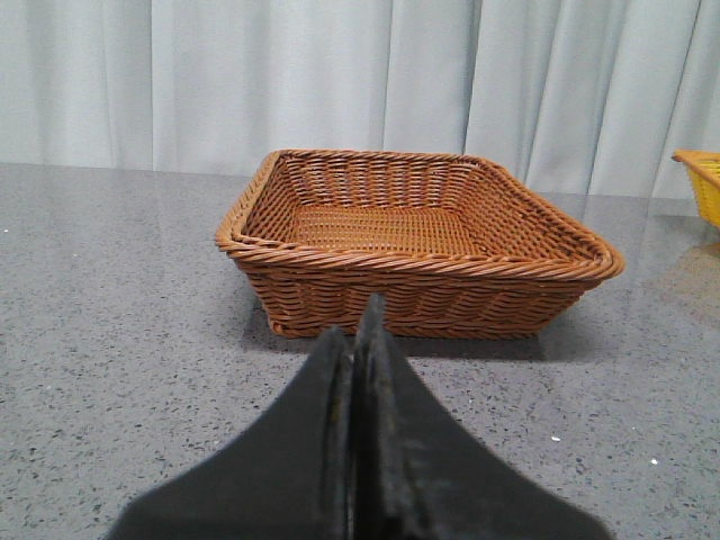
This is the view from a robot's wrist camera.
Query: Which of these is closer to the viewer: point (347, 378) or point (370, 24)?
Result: point (347, 378)
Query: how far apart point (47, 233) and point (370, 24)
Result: 45.4 cm
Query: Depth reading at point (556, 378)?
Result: 32.1 cm
